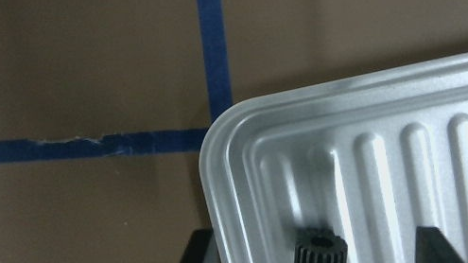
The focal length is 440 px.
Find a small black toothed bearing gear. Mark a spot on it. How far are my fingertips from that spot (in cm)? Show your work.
Where the fingertips would meet: pixel (314, 247), depth ≈ 16.0 cm
Small black toothed bearing gear: pixel (320, 252), depth ≈ 17.5 cm
Ahead = object depth − fingertip depth = 17.5 − 16.0 = 1.5 cm
Right of the fingertips ≈ 0.4 cm
Down from the fingertips ≈ 0.7 cm
Distance = √(ahead² + right² + down²) = √(1.5² + 0.4² + 0.7²) = 1.7 cm
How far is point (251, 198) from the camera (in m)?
0.19
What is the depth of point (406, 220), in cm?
19.2
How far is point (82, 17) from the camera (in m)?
0.18
